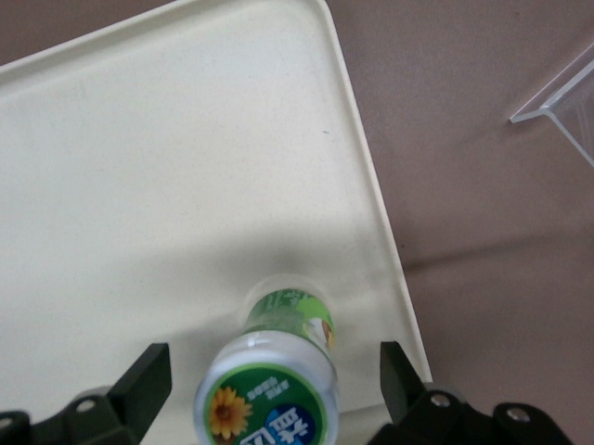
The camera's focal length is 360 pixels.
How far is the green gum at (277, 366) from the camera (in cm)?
13.8
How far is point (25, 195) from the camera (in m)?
0.219
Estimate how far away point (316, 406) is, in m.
0.127
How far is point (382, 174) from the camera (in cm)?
20.0
